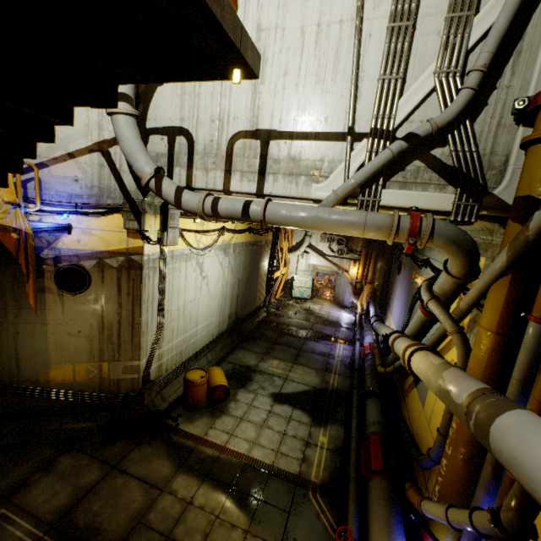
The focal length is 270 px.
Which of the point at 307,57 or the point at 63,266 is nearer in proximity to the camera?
the point at 307,57

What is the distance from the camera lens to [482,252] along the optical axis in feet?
18.8

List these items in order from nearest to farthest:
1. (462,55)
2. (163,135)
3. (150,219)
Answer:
(462,55) → (163,135) → (150,219)

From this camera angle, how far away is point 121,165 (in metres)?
6.99

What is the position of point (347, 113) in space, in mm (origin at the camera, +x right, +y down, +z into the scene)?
(1520, -3116, 5375)

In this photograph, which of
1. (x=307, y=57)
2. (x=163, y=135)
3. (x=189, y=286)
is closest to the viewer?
(x=307, y=57)

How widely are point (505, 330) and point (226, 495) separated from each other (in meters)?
7.02

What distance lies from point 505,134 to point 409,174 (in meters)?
1.56

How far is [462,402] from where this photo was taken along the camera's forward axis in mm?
2789

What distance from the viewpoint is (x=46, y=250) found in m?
6.93

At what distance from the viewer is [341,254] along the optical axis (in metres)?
22.9

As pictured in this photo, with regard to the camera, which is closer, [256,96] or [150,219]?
[256,96]

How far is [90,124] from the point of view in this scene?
21.7 ft

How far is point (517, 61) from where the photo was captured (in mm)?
4465

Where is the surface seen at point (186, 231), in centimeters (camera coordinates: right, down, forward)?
(-282, -132, 908)

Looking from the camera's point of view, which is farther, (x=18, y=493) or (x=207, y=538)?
(x=18, y=493)

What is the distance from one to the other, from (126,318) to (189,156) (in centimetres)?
487

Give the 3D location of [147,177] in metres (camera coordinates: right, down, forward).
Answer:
(-2.74, -2.08, 6.02)

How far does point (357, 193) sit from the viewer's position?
543cm

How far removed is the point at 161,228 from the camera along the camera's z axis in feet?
26.7

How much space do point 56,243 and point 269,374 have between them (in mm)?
9069

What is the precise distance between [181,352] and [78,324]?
3.75 metres

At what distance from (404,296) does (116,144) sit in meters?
12.8
